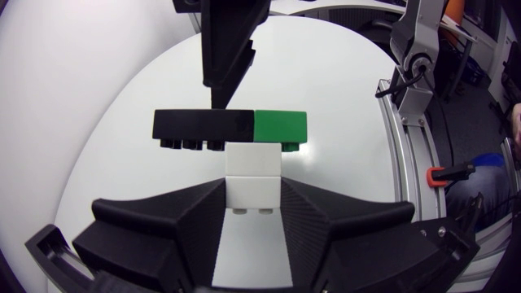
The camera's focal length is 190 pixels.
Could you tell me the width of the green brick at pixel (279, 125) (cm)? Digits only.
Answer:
2
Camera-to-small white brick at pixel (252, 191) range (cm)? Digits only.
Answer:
10
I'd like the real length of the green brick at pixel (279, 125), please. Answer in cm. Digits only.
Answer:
3
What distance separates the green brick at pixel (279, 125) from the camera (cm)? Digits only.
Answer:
11
